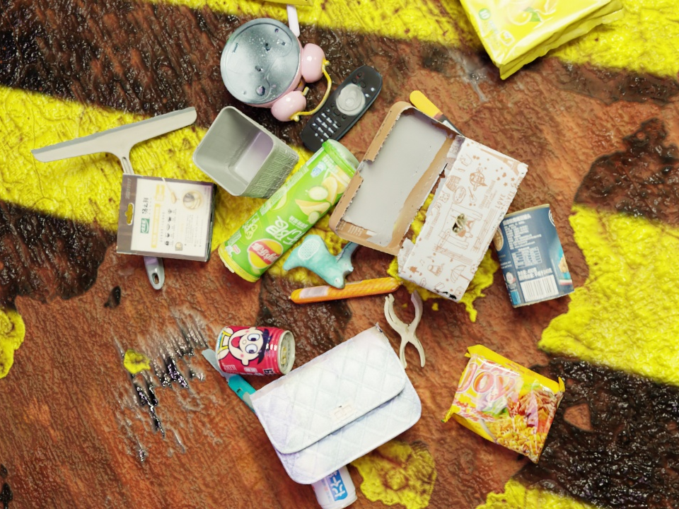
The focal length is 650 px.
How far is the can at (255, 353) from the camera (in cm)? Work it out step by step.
Edges: (214, 350), (295, 351)
Physical size across the view ≈ 11.1 cm
Size in the image = √((295 − 214)² + (351 − 350)²) = 81 px
Distance from the camera = focal length × physical size ÷ size in the image = 650 × 11.1 ÷ 81 = 89.1 cm
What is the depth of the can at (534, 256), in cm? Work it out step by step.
Edges: (517, 211), (544, 300)
Physical size across the view ≈ 11.3 cm
Size in the image = √((544 − 517)² + (300 − 211)²) = 93 px
Distance from the camera = focal length × physical size ÷ size in the image = 650 × 11.3 ÷ 93 = 79.0 cm
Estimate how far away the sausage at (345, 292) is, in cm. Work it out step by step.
Edges: (289, 298), (400, 283)
Physical size across the view ≈ 15.1 cm
Size in the image = √((400 − 289)² + (298 − 283)²) = 112 px
Distance from the camera = focal length × physical size ÷ size in the image = 650 × 15.1 ÷ 112 = 87.6 cm
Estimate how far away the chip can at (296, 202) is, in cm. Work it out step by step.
Edges: (231, 270), (351, 152)
Physical size across the view ≈ 22.7 cm
Size in the image = √((351 − 231)² + (270 − 152)²) = 168 px
Distance from the camera = focal length × physical size ÷ size in the image = 650 × 22.7 ÷ 168 = 87.8 cm
